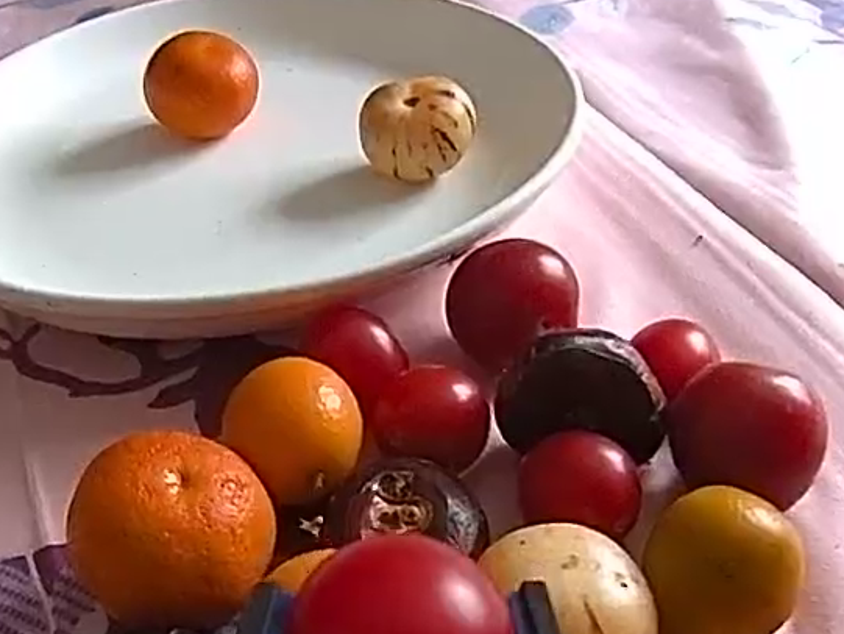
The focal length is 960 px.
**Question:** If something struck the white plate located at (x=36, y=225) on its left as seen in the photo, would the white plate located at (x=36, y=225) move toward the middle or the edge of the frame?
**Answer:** the middle

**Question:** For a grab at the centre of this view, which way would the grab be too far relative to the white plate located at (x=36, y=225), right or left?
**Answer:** right

